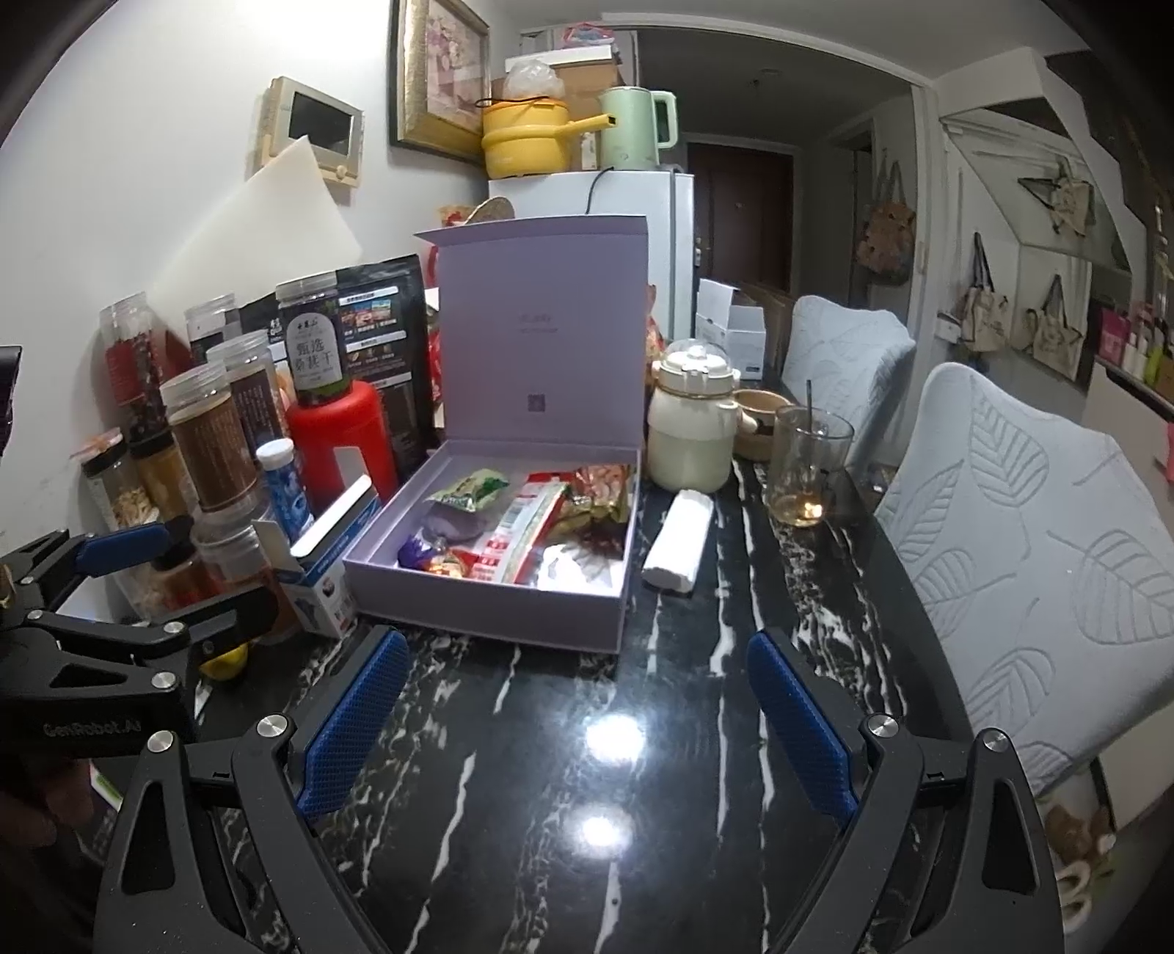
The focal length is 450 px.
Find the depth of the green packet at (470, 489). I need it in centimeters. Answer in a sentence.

The camera is separated from the green packet at (470, 489) by 44.4 cm.

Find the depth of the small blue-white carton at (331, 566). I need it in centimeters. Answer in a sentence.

The camera is separated from the small blue-white carton at (331, 566) by 31.5 cm.

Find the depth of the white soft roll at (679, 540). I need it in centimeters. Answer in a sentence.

The camera is separated from the white soft roll at (679, 540) by 39.6 cm.

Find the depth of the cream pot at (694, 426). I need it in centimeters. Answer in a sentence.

The camera is separated from the cream pot at (694, 426) by 43.8 cm.

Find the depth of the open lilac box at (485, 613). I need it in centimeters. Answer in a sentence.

The camera is separated from the open lilac box at (485, 613) by 31.7 cm.

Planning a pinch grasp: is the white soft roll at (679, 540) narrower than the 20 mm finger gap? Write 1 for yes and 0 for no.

0

